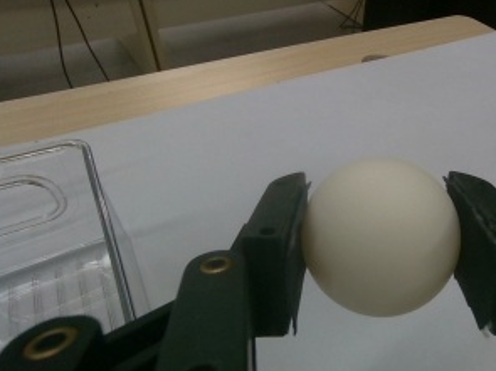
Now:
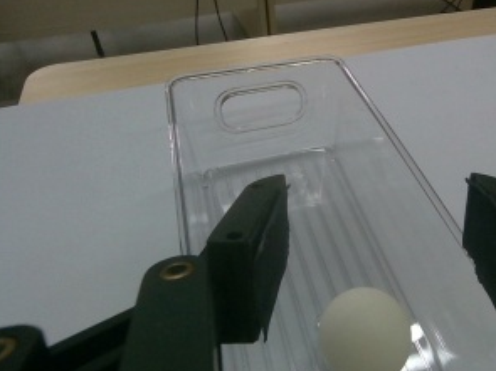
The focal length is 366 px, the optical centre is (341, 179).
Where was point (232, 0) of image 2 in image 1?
[106, 26]
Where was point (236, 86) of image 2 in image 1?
out of view
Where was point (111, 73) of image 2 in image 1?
out of view
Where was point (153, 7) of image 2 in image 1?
[2, 37]
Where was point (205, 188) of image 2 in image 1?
out of view
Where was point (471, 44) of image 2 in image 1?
[319, 80]
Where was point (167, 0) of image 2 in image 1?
[19, 29]
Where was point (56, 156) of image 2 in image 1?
out of view
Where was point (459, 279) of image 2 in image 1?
out of view
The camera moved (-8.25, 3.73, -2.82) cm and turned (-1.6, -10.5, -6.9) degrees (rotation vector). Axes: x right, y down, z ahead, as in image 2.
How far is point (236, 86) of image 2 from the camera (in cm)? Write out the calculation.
Same point in image 1: out of view, so can't triangulate
Estimated depth ≈ 20.9 cm
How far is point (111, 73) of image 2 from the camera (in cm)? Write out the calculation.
Same point in image 1: out of view, so can't triangulate
Estimated depth ≈ 35.6 cm
